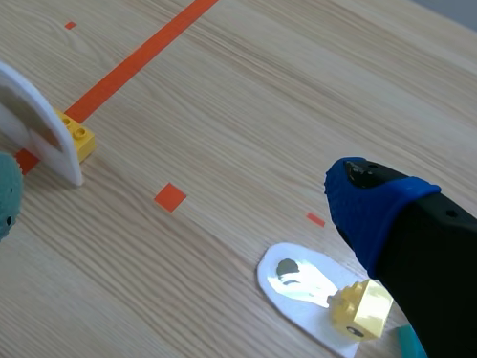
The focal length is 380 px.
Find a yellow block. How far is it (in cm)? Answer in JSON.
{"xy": [359, 307], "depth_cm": 24.2}
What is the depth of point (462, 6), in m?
0.977
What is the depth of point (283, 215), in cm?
30.8
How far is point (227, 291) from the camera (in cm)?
27.5
